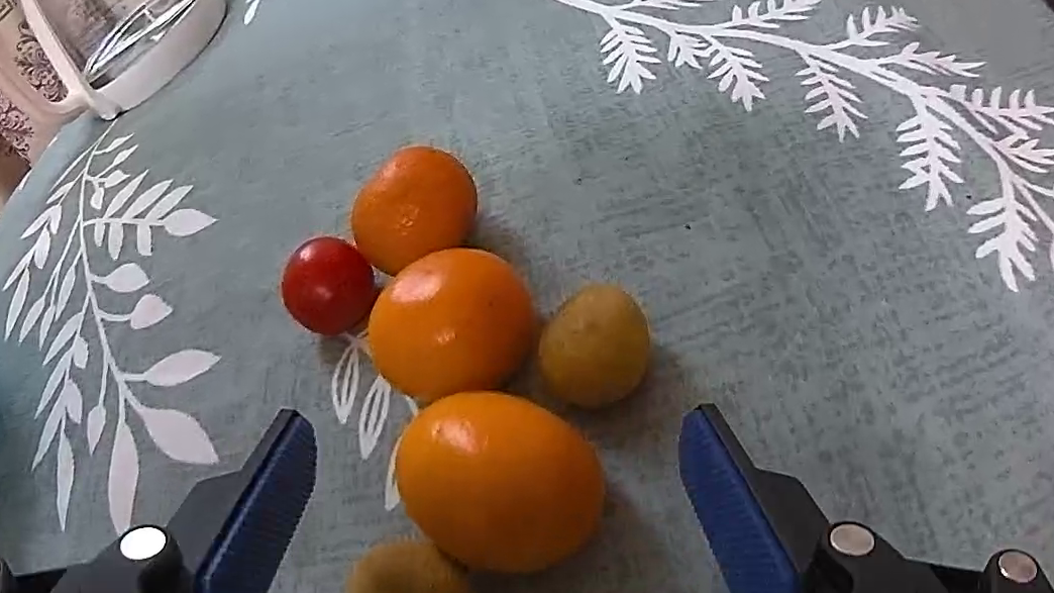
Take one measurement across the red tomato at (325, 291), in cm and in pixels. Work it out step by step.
Real size ≈ 2.9 cm
Edge pixels: (308, 331), (348, 242)
Apparent size = √((348 − 308)² + (331 − 242)²) = 98 px
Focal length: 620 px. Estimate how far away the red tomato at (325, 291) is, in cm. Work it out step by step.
Depth = focal length × real size ÷ apparent size = 620 × 2.9 ÷ 98 = 18.3 cm
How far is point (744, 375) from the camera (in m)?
0.13
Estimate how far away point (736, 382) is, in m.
0.13
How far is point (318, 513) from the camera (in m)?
0.15
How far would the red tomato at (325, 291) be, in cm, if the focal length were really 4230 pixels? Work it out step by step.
Depth = focal length × real size ÷ apparent size = 4230 × 2.9 ÷ 98 = 125.2 cm
